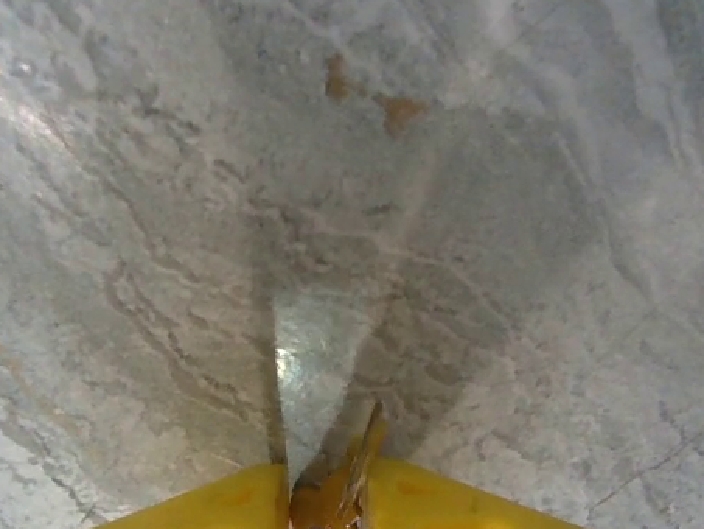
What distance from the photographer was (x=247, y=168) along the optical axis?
6.7 cm

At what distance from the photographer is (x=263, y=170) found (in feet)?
0.222

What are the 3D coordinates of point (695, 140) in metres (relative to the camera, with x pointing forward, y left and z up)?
(0.071, -0.039, 0.014)

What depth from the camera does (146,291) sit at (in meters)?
0.074

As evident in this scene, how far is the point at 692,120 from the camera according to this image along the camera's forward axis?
7.0cm

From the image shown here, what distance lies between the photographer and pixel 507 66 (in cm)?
6.5

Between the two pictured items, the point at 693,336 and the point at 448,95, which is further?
the point at 693,336

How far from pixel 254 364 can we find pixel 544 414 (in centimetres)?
4.3

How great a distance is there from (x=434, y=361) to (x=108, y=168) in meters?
0.049

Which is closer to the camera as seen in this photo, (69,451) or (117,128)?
(117,128)

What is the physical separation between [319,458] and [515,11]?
0.065m

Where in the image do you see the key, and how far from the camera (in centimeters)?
[339, 493], 9.1 centimeters

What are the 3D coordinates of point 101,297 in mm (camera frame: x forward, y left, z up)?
(74, 31, -4)

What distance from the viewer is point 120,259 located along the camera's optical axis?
0.071 m

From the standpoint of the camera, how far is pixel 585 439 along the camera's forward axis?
9.4 centimetres

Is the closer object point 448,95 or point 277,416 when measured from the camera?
point 448,95

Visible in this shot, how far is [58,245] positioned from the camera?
0.070m

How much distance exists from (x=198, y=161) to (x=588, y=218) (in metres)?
0.047
